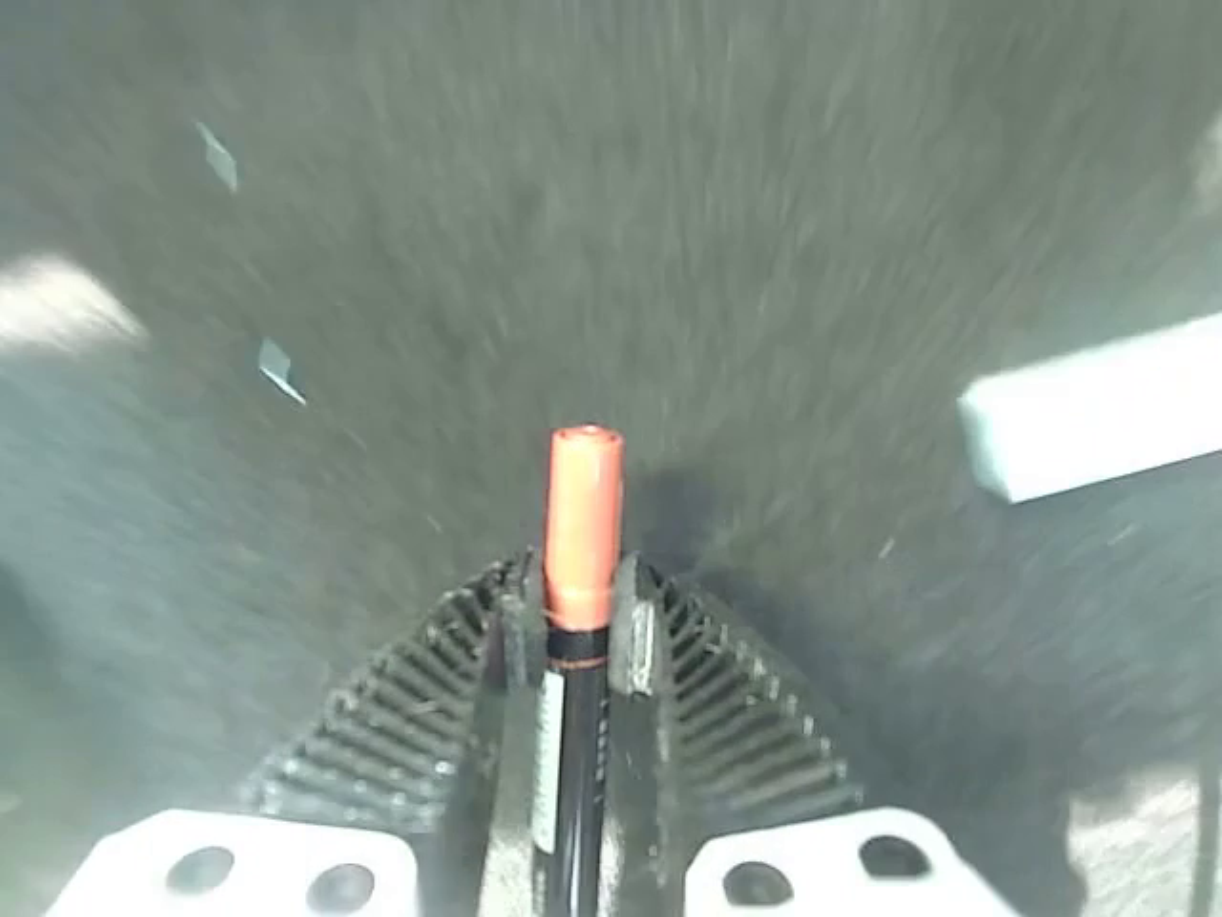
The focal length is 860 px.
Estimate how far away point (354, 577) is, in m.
0.162
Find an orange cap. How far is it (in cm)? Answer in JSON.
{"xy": [583, 499], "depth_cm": 12.8}
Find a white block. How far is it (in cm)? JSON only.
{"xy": [1100, 423], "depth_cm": 15.4}
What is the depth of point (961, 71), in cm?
14.3
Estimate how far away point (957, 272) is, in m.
0.148
